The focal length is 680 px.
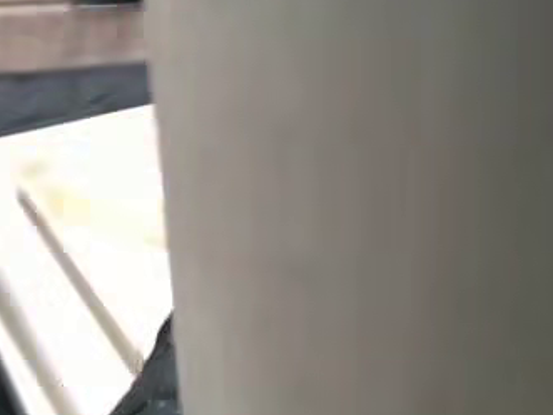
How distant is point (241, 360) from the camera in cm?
5.9

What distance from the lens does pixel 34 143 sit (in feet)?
1.55

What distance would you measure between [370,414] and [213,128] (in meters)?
0.03

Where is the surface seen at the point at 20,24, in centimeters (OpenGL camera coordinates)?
(-35.5, 25.5, -96.1)

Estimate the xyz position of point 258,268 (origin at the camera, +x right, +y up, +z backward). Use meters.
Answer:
(-0.001, -0.005, -0.055)

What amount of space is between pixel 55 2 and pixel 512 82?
102.6 cm

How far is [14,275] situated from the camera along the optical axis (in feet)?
1.12

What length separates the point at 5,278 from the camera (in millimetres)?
337

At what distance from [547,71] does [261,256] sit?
0.03 metres

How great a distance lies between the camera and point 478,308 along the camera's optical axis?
0.05 metres

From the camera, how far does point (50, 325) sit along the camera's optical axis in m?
0.31

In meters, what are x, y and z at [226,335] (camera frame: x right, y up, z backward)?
(-0.004, -0.011, -0.059)

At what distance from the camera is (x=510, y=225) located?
0.154 feet

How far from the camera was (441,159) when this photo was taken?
47mm

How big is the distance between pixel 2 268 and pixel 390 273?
329 millimetres

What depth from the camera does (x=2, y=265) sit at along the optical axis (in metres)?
0.35
